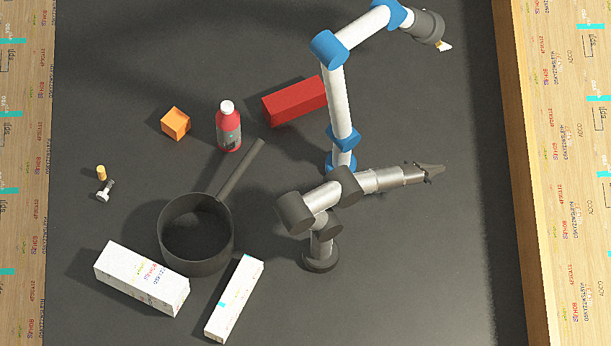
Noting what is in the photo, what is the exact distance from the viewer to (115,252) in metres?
3.360

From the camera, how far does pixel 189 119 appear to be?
3542 mm

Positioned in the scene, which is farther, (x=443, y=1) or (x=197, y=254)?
(x=443, y=1)

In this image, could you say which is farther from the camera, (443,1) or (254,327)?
(443,1)

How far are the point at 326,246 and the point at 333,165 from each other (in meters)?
0.245

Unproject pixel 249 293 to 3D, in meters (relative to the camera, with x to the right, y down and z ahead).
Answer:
(-0.124, 0.268, 3.391)

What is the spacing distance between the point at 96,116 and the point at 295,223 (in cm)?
71.4

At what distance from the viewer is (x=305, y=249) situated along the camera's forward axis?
11.195 feet

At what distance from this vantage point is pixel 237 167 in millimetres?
3418

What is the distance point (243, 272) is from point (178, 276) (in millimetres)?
148

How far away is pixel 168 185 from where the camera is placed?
11.535 ft

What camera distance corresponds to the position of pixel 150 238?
3457 mm

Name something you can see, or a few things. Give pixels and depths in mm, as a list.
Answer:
- bolt (103,194): 3473 mm
- block (176,123): 3533 mm

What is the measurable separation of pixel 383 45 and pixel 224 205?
0.609 m

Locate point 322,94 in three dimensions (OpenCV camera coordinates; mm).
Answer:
(39, -182, 3562)

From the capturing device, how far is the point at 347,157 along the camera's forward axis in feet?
11.325

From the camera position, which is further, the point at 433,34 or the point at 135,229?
the point at 135,229

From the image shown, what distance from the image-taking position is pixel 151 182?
11.547 feet
